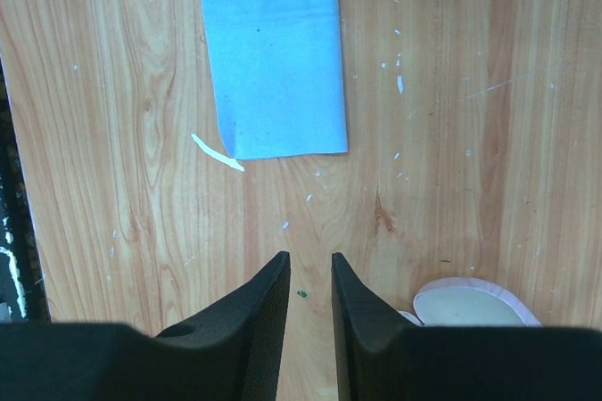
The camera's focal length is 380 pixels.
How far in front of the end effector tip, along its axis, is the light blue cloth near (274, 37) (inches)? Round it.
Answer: 5 inches
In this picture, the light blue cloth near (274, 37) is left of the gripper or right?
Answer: Left
